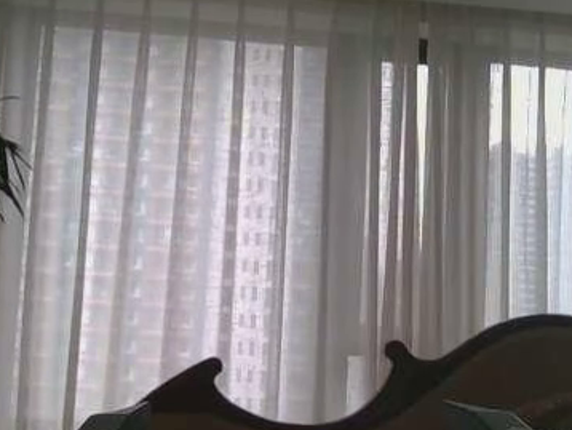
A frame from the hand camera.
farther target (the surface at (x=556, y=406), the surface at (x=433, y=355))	The surface at (x=433, y=355)
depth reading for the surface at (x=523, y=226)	265 cm
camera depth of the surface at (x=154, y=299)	240 cm
